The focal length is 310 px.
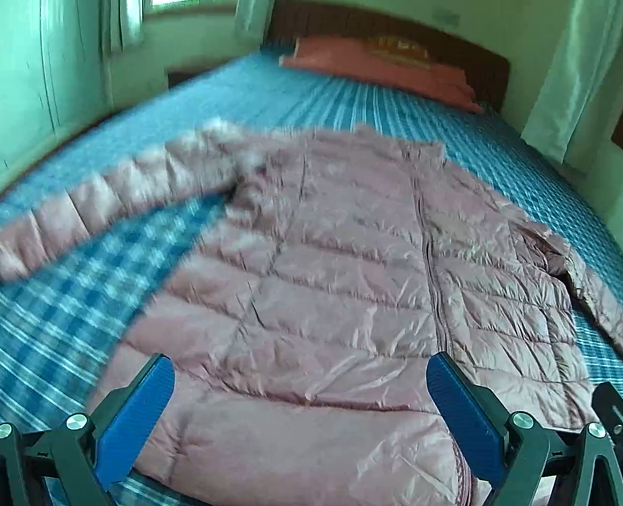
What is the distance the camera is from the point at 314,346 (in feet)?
0.768

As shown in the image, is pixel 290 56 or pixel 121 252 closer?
pixel 121 252

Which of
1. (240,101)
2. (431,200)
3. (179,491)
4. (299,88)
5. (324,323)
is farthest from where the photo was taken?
(299,88)

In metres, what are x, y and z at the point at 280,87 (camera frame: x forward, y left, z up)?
(0.965, 0.103, 0.578)

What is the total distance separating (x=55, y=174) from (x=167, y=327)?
465 millimetres

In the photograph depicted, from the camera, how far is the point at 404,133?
0.801m

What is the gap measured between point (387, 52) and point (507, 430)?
1616mm

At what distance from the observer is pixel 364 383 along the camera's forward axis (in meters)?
0.211

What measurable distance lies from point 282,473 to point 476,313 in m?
0.244

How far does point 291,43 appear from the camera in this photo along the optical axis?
1.534 m

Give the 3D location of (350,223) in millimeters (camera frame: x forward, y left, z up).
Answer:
(362, -45, 35)

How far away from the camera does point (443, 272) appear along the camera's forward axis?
1.063 ft

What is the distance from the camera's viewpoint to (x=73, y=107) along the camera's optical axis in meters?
1.583

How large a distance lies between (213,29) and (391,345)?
2124mm

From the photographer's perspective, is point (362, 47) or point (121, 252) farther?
point (362, 47)

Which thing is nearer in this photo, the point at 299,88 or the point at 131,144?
the point at 131,144

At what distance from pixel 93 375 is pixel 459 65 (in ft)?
6.668

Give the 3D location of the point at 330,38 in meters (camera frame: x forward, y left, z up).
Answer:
(1.432, -0.113, 1.204)

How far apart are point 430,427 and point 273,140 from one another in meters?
0.459

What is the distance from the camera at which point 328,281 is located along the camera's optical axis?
0.949 ft

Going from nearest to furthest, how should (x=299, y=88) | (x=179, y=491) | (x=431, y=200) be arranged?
(x=179, y=491) → (x=431, y=200) → (x=299, y=88)

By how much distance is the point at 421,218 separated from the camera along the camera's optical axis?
400 mm

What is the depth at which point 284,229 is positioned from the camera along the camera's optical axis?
1.102 ft
